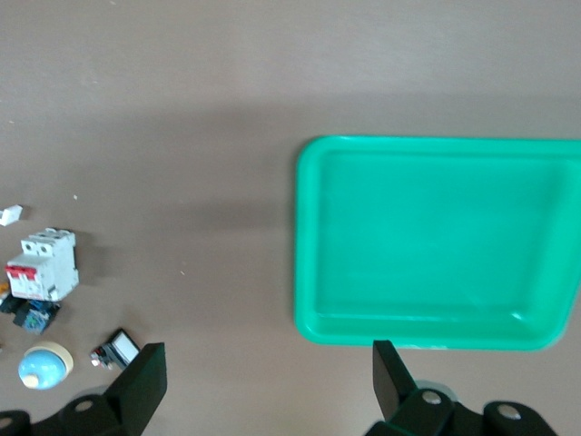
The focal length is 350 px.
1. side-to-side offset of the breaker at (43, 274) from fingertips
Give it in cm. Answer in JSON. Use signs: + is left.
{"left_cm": 26.8}
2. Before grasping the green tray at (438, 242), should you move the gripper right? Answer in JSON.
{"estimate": true}
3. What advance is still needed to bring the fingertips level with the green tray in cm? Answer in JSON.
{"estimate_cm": 26.0}
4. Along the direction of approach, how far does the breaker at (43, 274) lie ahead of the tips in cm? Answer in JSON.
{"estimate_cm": 22.8}
